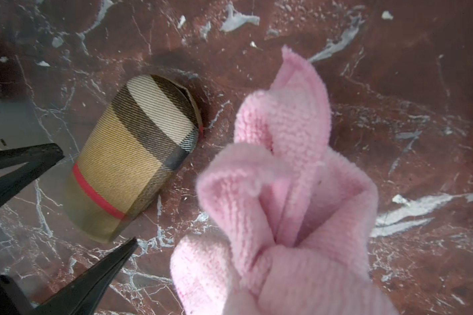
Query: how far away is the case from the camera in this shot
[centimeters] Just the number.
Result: 14.9
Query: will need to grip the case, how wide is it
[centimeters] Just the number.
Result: 5.8
